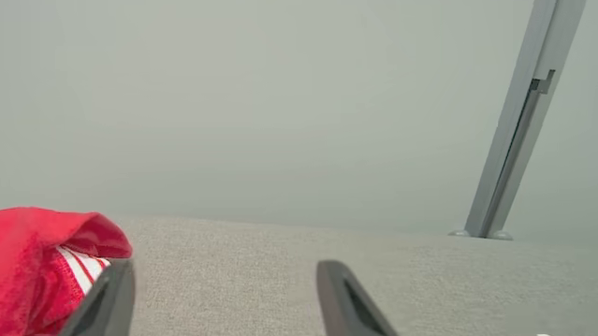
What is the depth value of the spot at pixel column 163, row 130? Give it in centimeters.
73.2cm, roughly.

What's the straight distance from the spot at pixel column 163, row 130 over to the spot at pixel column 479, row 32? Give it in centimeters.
48.3cm or so.

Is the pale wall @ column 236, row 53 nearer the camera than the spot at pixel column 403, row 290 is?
no

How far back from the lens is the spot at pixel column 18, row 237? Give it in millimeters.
Close to 248mm.

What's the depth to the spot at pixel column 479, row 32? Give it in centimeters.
The depth is 71.0cm.

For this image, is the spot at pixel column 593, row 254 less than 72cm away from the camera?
yes

